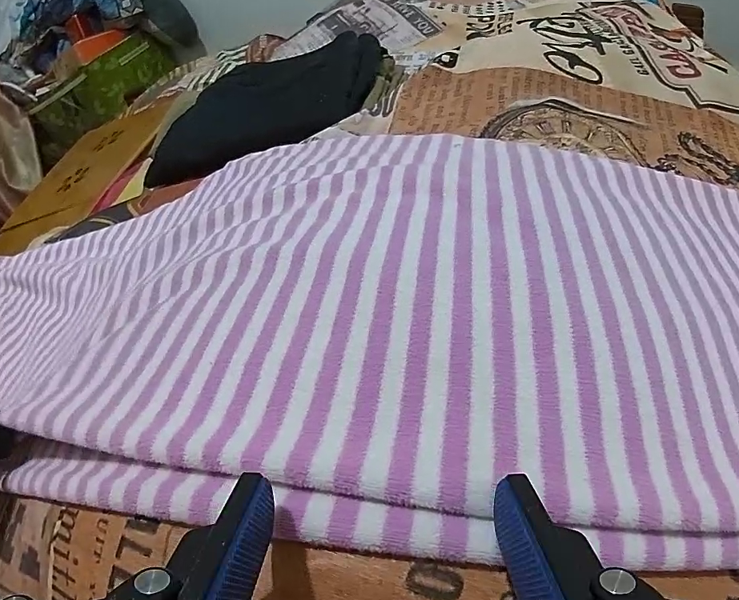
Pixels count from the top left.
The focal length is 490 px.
Prompt: Need to know if the point at column 14, row 209 is further from the camera than the point at column 267, row 426.
Response: Yes

Prompt: Give me the depth of the point at column 733, row 173. Answer in mm. Tell me briefly.
Response: About 307 mm.

Prompt: Tell me if the point at column 664, row 134 is nearer to the camera than 500 mm.
Response: Yes

Prompt: Does the camera see the point at column 194, row 27 at a greater distance than the point at column 577, row 33?
Response: Yes

Prompt: What's the depth to the point at column 286, row 267? Answer in mm. Tell me briefly.
Response: Maybe 209 mm.

Prompt: Distance of the point at column 14, row 209 relative to the point at column 267, row 426? Answer in mm. Tell me briefly.
Response: The distance is about 1880 mm.

